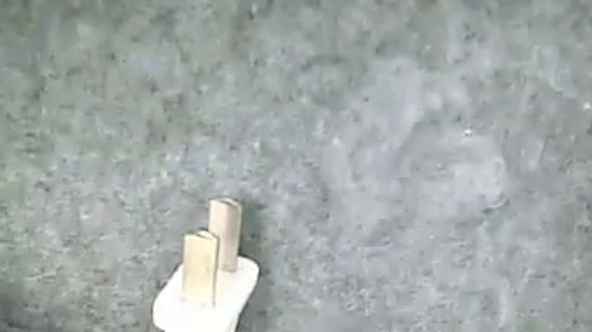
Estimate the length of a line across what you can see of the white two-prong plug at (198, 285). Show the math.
Physical size ≈ 1.6 cm
Opposite edges: (172, 276), (246, 301)
Size in the image = √((246 - 172)² + (301 - 276)²) = 78 px
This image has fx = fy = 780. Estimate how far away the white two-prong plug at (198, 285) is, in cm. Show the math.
Depth = focal length × physical size / size in the image = 780 × 1.6 / 78 = 16.0 cm
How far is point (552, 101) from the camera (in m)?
0.15
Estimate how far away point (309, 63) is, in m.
0.15
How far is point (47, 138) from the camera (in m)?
0.15
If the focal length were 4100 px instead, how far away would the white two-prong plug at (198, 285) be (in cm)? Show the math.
Depth = focal length × physical size / size in the image = 4100 × 1.6 / 78 = 84.1 cm
